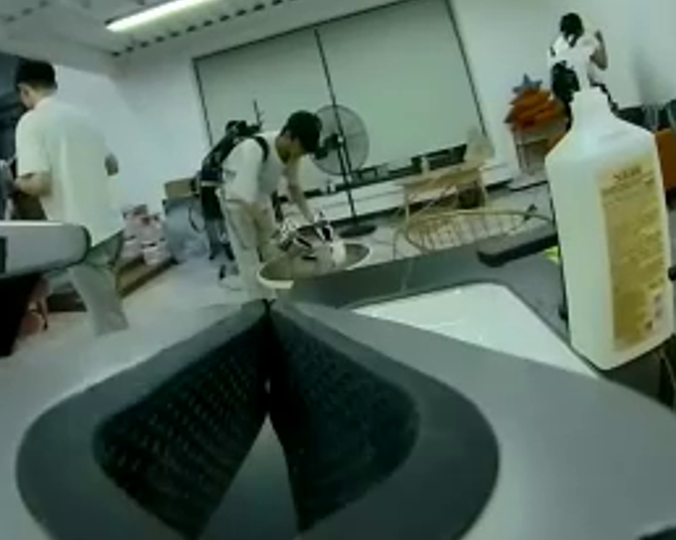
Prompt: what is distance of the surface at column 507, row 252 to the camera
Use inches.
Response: 17.5 inches.

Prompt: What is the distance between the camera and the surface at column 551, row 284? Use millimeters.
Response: 606 millimeters.

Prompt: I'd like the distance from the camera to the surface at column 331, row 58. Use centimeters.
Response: 423.9 centimeters.

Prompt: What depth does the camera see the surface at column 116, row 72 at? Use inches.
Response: 165.2 inches.

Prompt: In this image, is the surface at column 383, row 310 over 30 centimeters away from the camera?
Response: Yep.

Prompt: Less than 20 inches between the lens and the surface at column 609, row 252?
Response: Yep.

